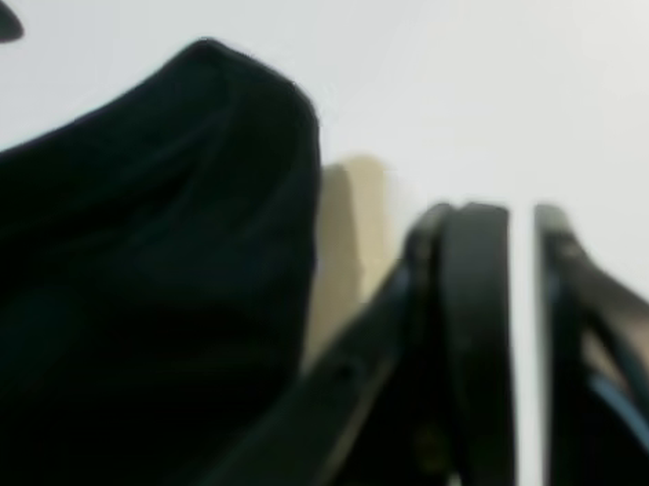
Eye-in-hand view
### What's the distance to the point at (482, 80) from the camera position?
27.5 cm

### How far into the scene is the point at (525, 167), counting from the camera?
24.8 cm

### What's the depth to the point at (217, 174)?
25.6 cm

